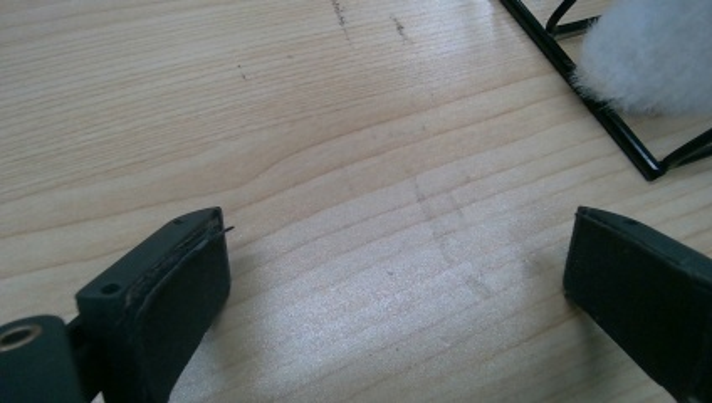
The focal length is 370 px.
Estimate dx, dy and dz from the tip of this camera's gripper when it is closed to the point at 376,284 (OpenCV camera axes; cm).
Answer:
(-0.4, 1.6, -1.1)

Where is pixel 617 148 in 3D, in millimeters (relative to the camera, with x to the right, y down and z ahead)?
(86, -18, 119)

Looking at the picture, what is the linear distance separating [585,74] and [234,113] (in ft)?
0.401

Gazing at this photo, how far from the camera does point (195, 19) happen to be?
5.96 inches

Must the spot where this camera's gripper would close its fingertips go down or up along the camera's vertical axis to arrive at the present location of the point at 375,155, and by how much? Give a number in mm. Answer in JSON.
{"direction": "up", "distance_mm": 23}

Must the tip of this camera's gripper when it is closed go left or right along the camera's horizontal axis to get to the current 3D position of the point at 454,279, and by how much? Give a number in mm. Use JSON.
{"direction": "right", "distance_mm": 18}

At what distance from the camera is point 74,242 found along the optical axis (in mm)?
110

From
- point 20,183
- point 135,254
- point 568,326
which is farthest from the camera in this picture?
point 20,183

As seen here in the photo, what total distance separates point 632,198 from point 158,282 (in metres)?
0.129

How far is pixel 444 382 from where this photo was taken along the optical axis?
0.299 feet

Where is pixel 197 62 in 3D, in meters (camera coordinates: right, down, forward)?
(-0.062, -0.054, 0.140)

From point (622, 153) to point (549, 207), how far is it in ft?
0.111

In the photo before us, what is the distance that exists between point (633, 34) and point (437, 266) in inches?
3.48

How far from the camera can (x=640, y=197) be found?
0.111 m

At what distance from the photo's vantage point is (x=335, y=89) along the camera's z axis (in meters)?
0.133

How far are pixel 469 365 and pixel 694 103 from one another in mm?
106

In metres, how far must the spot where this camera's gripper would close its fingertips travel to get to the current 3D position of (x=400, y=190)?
0.012

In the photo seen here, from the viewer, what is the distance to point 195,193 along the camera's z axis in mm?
116

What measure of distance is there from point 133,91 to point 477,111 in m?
0.126

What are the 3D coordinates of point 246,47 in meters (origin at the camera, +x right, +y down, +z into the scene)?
(-0.044, -0.061, 0.143)

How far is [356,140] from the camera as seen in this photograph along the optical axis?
0.405ft

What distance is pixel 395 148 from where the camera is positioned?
12.1cm

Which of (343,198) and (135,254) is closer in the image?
(135,254)

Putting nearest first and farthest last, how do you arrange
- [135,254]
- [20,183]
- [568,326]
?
[135,254] < [568,326] < [20,183]

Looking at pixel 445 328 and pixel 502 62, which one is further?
pixel 502 62

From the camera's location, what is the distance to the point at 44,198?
0.116 metres

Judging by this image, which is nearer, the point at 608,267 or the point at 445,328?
the point at 608,267
